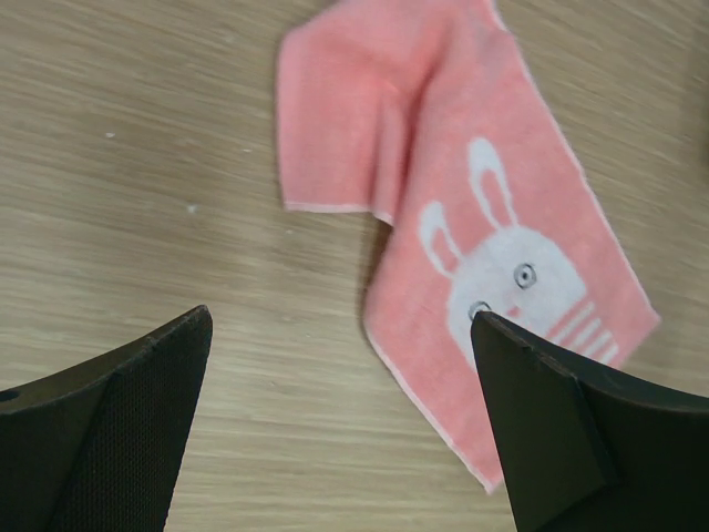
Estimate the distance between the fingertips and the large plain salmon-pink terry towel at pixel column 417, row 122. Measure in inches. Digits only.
8.2
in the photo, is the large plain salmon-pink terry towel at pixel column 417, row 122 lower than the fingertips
no
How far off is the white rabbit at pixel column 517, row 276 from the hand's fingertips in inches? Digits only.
10.3
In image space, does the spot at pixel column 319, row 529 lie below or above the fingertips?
below
